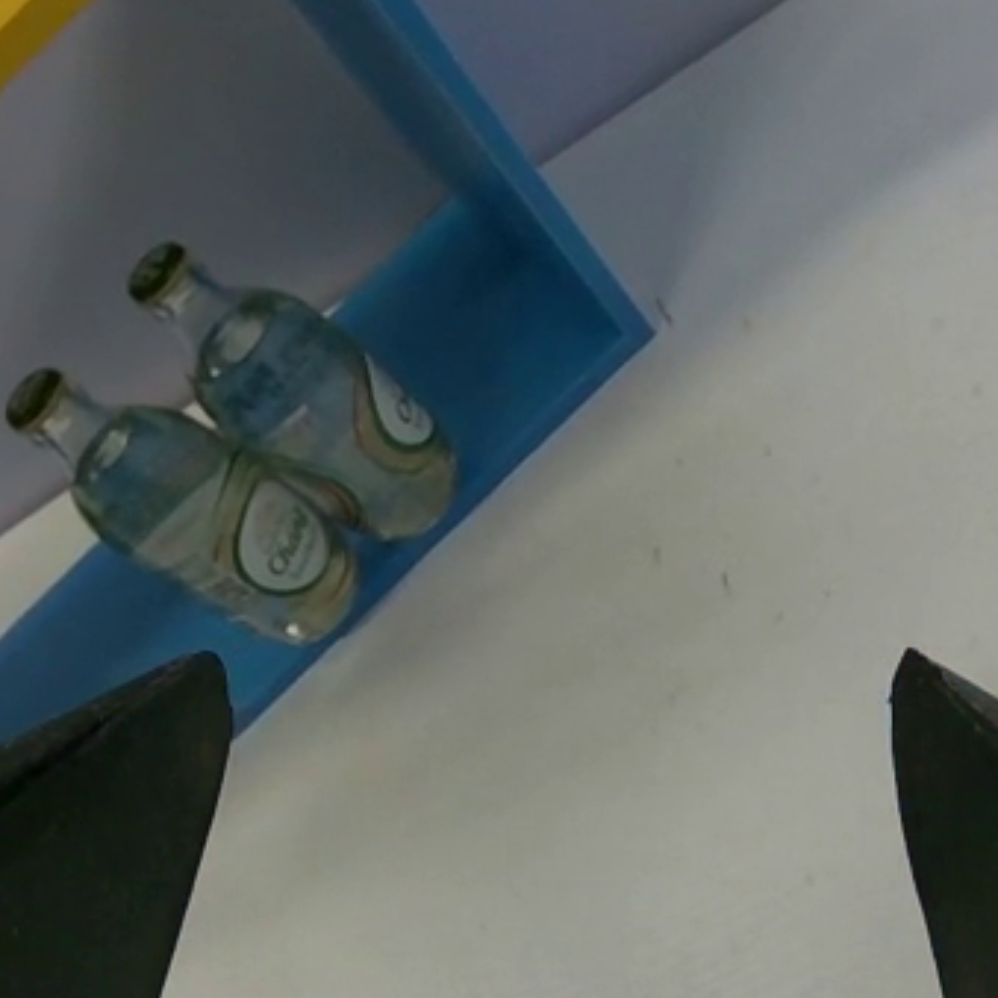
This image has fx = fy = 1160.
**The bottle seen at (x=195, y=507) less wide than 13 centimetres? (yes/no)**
Yes

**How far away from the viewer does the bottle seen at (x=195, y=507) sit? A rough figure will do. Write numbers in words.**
Forty-seven centimetres

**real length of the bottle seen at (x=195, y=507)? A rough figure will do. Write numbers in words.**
Seventeen centimetres

